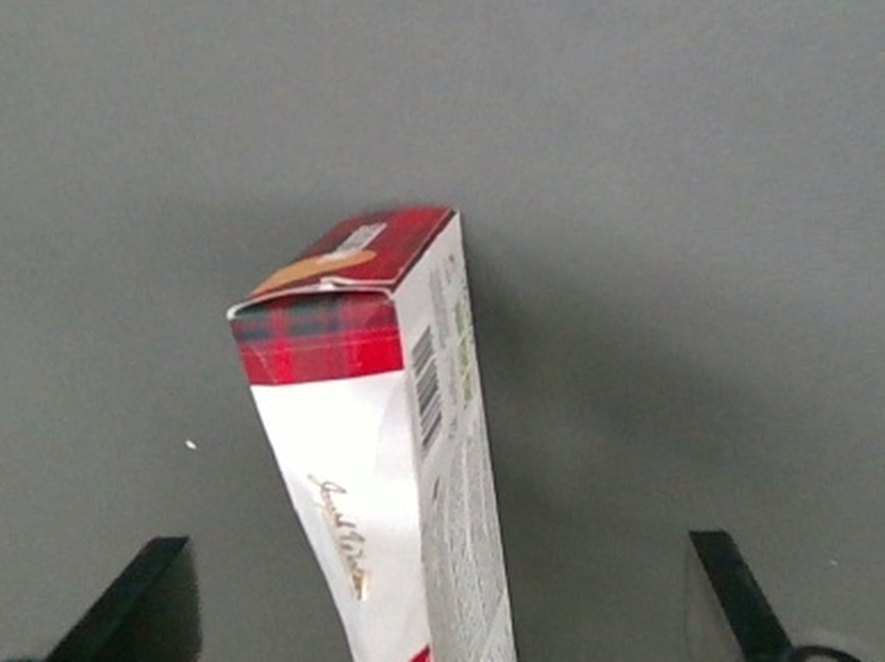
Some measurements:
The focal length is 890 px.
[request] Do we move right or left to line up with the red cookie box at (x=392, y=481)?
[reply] left
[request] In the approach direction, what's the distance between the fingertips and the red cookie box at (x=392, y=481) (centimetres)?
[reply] 5.5
